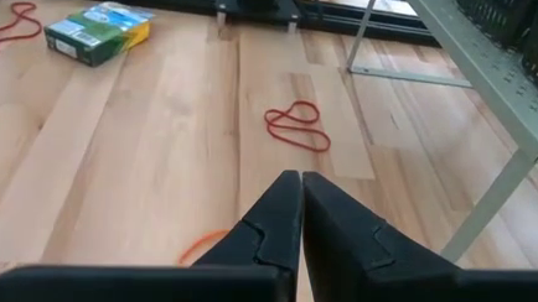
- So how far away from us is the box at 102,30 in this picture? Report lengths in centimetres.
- 46.7cm.
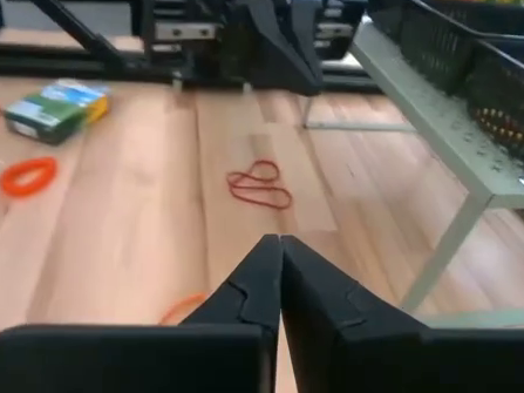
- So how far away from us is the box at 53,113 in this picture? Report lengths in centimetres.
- 44.1cm.
